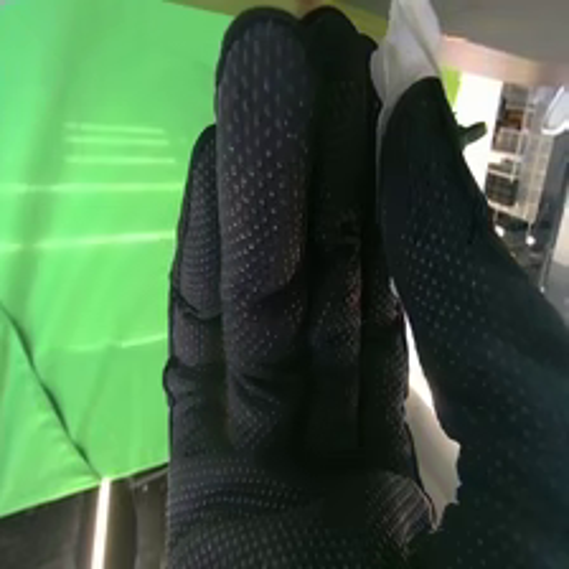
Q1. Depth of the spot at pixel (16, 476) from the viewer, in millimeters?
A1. 1104 millimeters

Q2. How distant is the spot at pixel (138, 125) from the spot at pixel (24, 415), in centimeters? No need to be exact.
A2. 75 centimeters

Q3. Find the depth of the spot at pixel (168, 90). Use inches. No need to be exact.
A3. 42 inches

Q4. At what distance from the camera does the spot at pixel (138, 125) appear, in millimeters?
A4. 1036 millimeters

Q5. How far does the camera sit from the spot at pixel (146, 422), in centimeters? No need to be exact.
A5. 131 centimeters

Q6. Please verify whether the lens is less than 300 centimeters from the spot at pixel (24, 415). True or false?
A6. true

